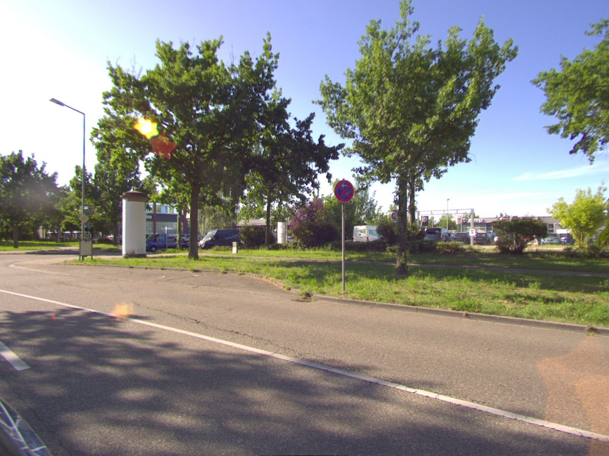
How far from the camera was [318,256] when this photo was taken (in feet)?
74.9

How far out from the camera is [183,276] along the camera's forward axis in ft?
48.8

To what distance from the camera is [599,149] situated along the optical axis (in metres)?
19.4

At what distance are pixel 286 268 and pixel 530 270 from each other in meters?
9.66

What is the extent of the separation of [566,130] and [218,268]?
694 inches

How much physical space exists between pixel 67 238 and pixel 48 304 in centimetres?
7087

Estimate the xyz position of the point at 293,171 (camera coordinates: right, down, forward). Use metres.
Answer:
(-0.64, -3.26, 22.54)

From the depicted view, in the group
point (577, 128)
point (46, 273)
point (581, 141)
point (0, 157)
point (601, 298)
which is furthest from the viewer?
point (0, 157)

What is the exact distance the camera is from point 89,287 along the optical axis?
1215 centimetres

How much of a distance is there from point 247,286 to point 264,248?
17304 mm

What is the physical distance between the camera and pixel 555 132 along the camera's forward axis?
54.7 feet

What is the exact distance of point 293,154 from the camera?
61.0 ft

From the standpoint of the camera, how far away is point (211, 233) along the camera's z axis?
168 feet

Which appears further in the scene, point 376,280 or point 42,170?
point 42,170

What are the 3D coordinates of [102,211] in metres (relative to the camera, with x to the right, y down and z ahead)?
(-24.13, -1.91, 45.79)

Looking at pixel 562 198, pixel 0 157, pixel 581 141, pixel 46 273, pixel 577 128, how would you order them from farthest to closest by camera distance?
1. pixel 0 157
2. pixel 562 198
3. pixel 581 141
4. pixel 46 273
5. pixel 577 128

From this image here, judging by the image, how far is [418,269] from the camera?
45.4 ft

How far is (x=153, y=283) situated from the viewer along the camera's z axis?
13.1 meters

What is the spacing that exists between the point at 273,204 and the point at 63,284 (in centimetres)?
1700

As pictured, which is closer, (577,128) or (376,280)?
(376,280)

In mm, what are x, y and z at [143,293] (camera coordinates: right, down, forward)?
(-4589, 1803, 10876)

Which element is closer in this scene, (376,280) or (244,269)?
(376,280)

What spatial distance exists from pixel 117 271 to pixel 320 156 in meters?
10.7
